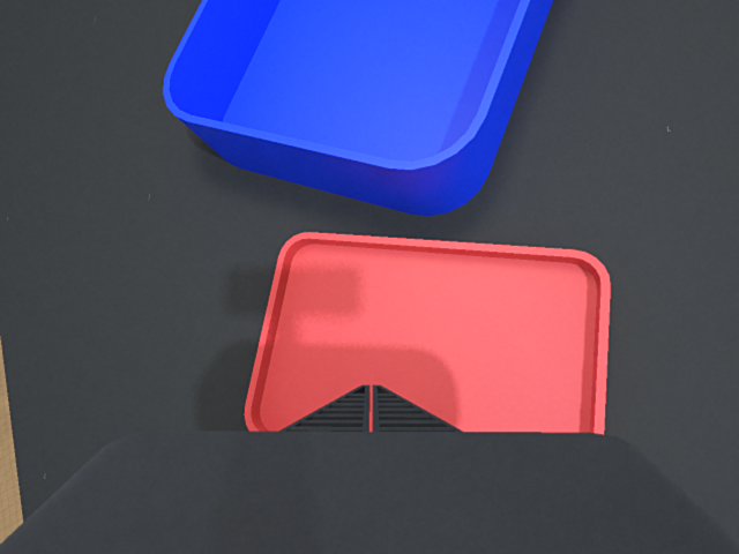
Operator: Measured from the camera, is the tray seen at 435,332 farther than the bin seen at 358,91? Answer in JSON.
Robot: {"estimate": false}
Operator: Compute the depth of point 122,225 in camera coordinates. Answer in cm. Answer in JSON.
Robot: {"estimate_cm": 32}
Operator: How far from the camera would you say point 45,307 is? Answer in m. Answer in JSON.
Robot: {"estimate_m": 0.32}
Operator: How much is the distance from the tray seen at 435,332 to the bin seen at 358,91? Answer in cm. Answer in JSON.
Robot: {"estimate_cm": 17}
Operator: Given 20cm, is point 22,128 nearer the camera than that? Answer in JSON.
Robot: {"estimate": false}
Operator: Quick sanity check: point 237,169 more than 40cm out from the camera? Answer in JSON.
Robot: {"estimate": false}
